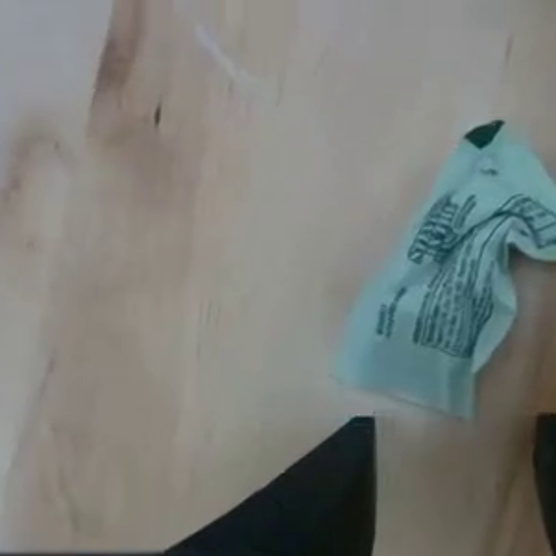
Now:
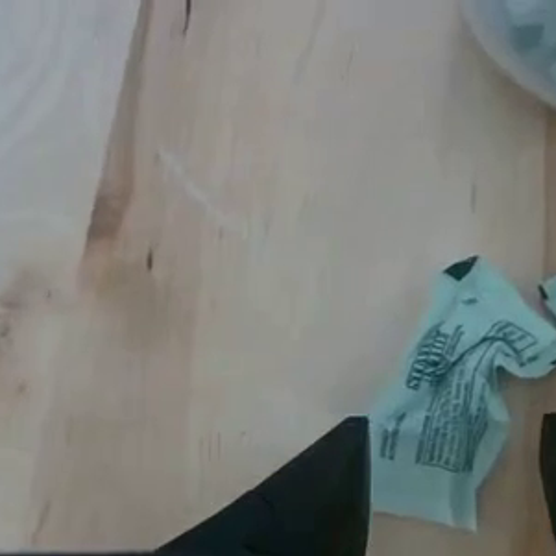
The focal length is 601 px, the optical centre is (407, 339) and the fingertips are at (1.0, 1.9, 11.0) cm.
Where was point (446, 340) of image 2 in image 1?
[455, 211]
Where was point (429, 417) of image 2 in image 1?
[430, 293]
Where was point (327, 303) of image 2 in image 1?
[337, 169]
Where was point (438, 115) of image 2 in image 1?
out of view
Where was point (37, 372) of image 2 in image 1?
[45, 230]
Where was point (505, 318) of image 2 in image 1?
[524, 192]
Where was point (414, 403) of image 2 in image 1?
[415, 277]
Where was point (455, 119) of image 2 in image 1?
out of view
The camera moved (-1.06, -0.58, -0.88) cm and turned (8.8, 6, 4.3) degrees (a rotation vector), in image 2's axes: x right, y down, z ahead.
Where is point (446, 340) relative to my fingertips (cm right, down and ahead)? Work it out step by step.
Same point in image 1: (455, 211)
Lens distortion: small
Corrected for the turn = (455, 211) rotated by (-8.8, -6, -4.3) degrees = (385, 305)
Shift in x = 385 − 446 = -61 px
Pixels from centre = 385 − 407 = -22 px
Depth = (focal length × move right − pixels from centre × move ahead) ÷ shift = (601 × (-1.06) − (-22) × (-0.88)) ÷ (-61) = (-637.06 − 19.36) ÷ (-61) = -656.42 ÷ (-61) = 10.8 cm
Right of the camera = (x − centre x) × depth ÷ focal length = (446 − 407) × 10.8 ÷ 601 = 0.7 cm
Down from the camera = (y − centre y) × depth ÷ focal length = (340 − 339) × 10.8 ÷ 601 = 0.0 cm
From the fingertips = (right, down, depth) − fingertips = (0.7, 0.0, 10.8) − (1.0, 1.9, 11.0) = (-0.3, -1.9, -0.2) cm
Between the fingers? no
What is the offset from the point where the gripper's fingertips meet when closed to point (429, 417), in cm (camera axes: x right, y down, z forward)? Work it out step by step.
Same point in image 1: (430, 293)
Lens distortion: small
Corrected for the turn = (430, 293) rotated by (-8.8, -6, -4.3) degrees = (367, 386)
Shift in x = 367 − 429 = -62 px
Pixels from centre = 367 − 407 = -40 px
Depth = (focal length × move right − pixels from centre × move ahead) ÷ shift = (601 × (-1.06) − (-40) × (-0.88)) ÷ (-62) = (-637.06 − 35.2) ÷ (-62) = -672.26 ÷ (-62) = 10.8 cm
Right of the camera = (x − centre x) × depth ÷ focal length = (429 − 407) × 10.8 ÷ 601 = 0.4 cm
Down from the camera = (y − centre y) × depth ÷ focal length = (417 − 339) × 10.8 ÷ 601 = 1.4 cm
From the fingertips = (right, down, depth) − fingertips = (0.4, 1.4, 10.8) − (1.0, 1.9, 11.0) = (-0.6, -0.5, -0.2) cm
Between the fingers? yes
